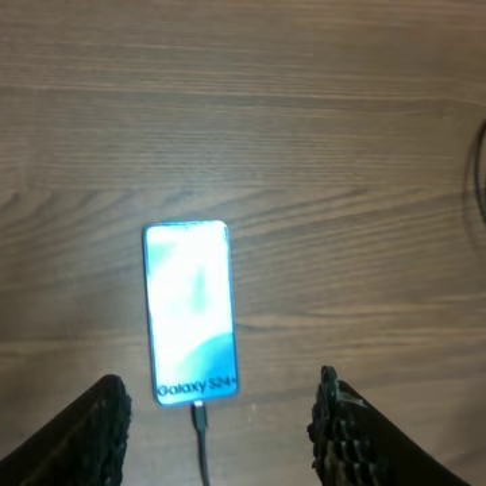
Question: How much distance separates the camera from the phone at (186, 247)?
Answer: 392 mm, roughly.

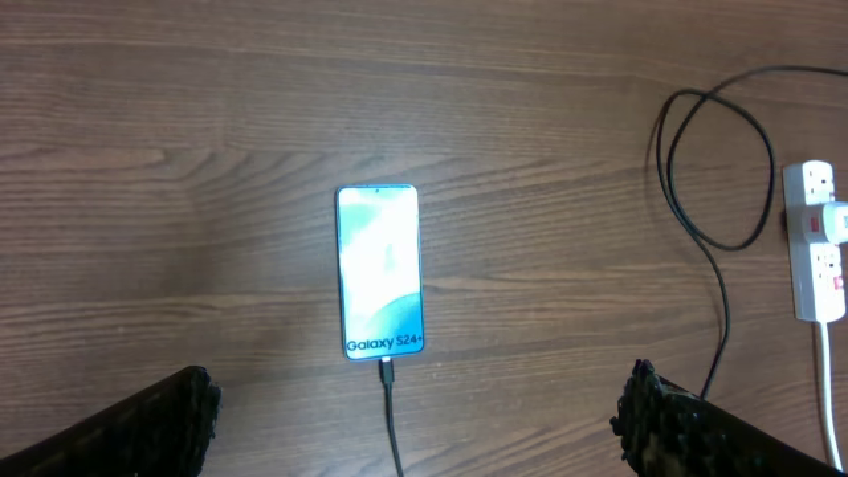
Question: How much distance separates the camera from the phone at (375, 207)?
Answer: 399 mm, roughly.

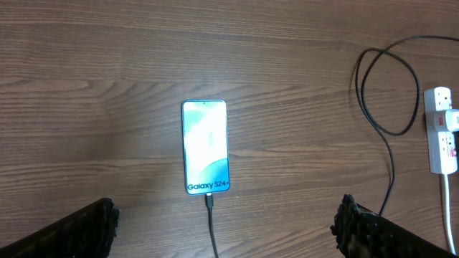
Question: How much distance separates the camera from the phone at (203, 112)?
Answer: 399 mm, roughly.

